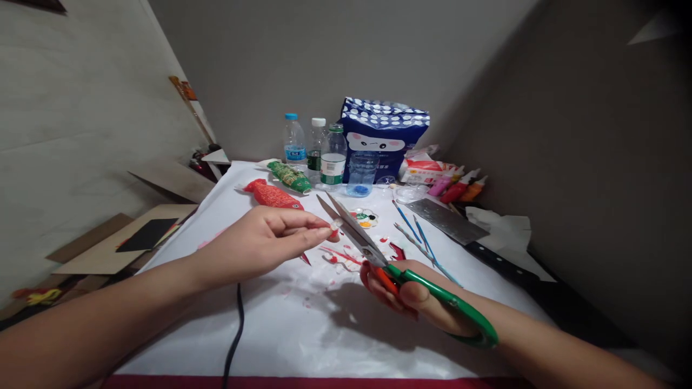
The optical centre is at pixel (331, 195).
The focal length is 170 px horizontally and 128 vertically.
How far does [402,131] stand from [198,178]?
2056mm

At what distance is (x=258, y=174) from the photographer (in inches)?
22.00

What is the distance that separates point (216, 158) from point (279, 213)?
1891mm

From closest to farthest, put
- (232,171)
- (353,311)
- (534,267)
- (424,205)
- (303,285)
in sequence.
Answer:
(353,311) → (303,285) → (534,267) → (424,205) → (232,171)

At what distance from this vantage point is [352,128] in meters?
0.392

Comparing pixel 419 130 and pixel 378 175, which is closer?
pixel 419 130

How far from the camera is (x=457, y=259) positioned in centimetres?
31.6

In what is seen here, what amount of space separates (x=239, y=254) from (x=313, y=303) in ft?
0.645

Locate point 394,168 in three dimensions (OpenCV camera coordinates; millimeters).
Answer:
(190, -110, 513)

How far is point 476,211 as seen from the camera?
39.2cm

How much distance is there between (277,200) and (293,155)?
0.253 m

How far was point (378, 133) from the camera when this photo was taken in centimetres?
39.3

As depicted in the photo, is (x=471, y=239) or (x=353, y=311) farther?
(x=471, y=239)

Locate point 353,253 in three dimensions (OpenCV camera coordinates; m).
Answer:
(0.039, 0.144, 0.317)

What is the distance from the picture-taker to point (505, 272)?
0.950 feet

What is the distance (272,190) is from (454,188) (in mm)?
461

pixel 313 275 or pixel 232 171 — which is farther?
pixel 232 171

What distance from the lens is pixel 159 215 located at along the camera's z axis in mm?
1413

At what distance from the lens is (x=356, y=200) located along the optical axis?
1.515ft

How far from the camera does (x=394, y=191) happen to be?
515 mm

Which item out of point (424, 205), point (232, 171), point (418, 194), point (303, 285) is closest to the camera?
point (303, 285)

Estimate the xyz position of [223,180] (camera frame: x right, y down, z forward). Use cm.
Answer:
(-35.0, -6.2, 54.5)

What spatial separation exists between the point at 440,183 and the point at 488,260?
264 millimetres
